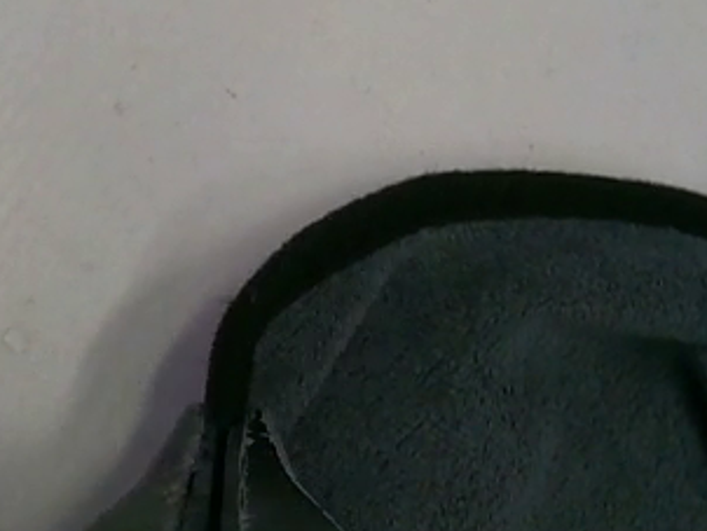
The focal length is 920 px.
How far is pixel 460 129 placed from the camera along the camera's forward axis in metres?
0.212

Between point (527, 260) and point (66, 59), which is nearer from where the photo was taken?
point (66, 59)

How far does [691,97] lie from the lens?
0.869 feet

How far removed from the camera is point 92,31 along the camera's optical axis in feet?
0.545

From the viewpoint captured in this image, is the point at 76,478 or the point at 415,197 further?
the point at 415,197

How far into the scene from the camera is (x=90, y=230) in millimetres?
157

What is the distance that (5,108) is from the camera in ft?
0.503

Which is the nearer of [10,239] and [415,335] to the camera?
[10,239]

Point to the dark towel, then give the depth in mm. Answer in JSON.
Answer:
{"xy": [619, 445], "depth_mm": 211}

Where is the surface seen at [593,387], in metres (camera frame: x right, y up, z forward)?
(0.054, -0.027, 0.210)

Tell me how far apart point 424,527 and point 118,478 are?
6.1 cm

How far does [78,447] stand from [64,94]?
0.062 metres

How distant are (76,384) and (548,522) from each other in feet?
0.339

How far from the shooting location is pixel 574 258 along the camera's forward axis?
211 millimetres

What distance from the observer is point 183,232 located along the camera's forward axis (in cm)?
16.7

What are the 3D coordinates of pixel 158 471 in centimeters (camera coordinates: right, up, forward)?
(-2.4, -2.5, 11.1)

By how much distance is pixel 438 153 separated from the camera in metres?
0.206

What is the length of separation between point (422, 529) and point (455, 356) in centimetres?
3.5
